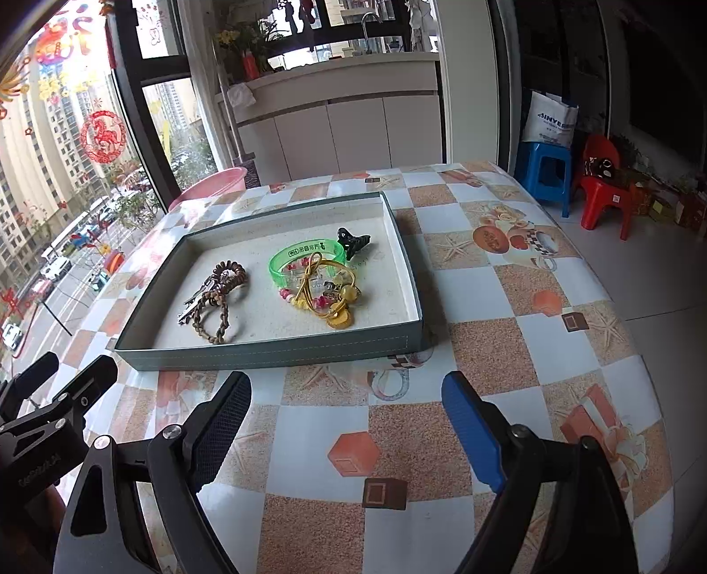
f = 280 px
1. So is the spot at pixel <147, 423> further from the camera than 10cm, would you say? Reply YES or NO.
YES.
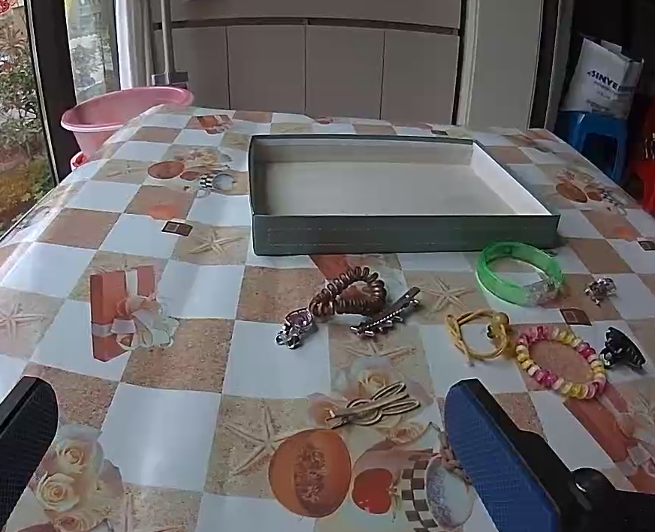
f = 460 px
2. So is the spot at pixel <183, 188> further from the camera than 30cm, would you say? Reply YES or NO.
YES.
